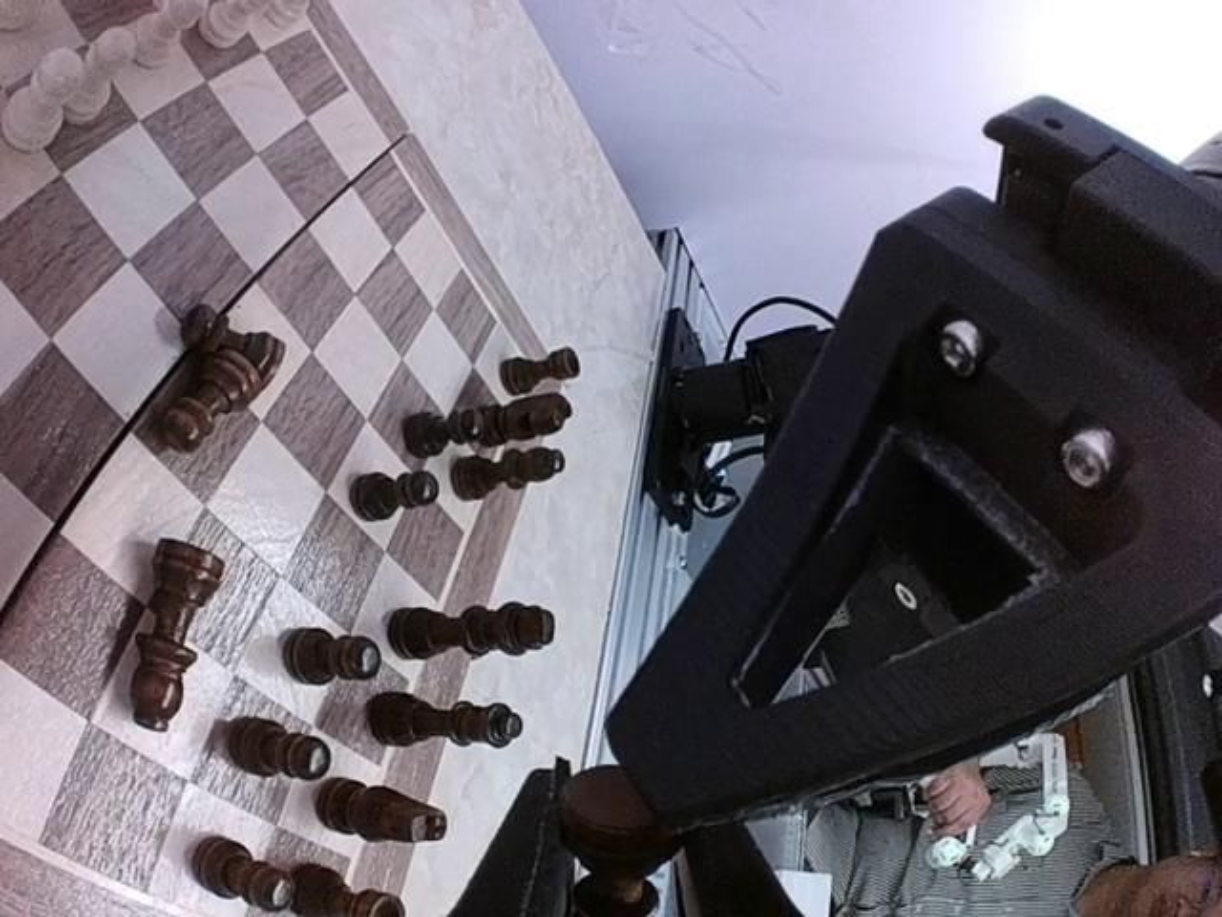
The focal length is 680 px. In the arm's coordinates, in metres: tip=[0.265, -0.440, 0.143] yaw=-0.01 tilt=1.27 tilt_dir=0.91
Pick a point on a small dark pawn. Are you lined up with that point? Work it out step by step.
Small dark pawn: pixel (264, 749)
Going straight down, the gripper lands at: (277, 758)
Error right in the image ≈ 0.002 m
Error up in the image ≈ 0.002 m
Image right, in the arm's axes = (cos(yaw), sin(yaw)) = (cos(-0.01), sin(-0.01)) = (1.000, -0.010)
Image up, in the arm's axes = (-sin(yaw), cos(yaw)) = (0.010, 1.000)
Move = error right * image right + error up * image up = 0.002 * (1.000, -0.010) + 0.002 * (0.010, 1.000) = (0.002, 0.002) m
Target = tip + move = (0.265, -0.440) + (0.002, 0.002) = (0.267, -0.438) m
Distance to move = sqrt(0.002^2 + 0.002^2) = 0.003 m
Lined up (within 0.02 m)? 0.003 < 0.02, so yes
